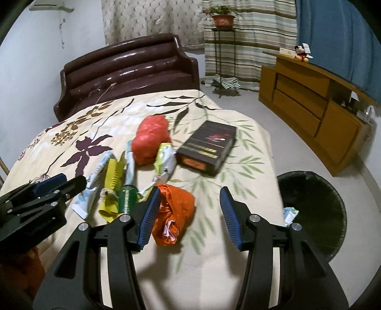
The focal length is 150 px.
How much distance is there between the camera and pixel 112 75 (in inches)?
64.11

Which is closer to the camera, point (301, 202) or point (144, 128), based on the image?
point (144, 128)

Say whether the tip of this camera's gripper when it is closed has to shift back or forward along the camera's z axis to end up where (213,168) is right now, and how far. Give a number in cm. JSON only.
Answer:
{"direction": "forward", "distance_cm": 4.2}

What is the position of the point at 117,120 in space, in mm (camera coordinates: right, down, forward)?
(-174, -80, 316)

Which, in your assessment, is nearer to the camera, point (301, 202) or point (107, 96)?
point (301, 202)

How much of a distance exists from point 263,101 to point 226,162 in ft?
5.932

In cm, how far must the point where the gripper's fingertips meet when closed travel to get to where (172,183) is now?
5.5

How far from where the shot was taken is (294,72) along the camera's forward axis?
36.22 inches

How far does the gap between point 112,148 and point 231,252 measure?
24.0 cm

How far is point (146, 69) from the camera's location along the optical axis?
5.732ft

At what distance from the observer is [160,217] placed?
11.1cm

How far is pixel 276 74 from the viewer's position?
3.925ft

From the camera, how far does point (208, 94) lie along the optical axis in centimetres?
194.8

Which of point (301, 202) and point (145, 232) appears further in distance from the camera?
point (301, 202)

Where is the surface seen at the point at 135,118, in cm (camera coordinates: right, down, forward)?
(-12.7, -8.2, 31.4)

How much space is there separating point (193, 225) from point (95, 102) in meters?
1.737

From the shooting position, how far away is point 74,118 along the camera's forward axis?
17.01 inches

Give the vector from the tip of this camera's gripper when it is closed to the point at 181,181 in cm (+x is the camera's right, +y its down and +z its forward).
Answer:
(-1.3, -0.3, 5.1)

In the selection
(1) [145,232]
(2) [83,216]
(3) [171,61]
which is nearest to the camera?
(1) [145,232]

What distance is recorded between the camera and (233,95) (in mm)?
1881

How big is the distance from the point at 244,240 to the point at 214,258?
7.0 cm

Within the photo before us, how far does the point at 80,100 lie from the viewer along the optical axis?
1489 mm

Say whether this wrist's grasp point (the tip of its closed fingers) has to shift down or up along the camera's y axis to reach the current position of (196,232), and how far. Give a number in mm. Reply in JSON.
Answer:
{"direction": "down", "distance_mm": 40}

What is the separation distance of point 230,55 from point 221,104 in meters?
0.786

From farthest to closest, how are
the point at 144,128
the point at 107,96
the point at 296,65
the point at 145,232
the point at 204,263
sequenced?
the point at 107,96
the point at 296,65
the point at 144,128
the point at 204,263
the point at 145,232

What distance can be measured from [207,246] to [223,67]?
219.8cm

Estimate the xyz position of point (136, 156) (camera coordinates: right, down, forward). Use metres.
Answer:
(-0.074, 0.003, 0.190)
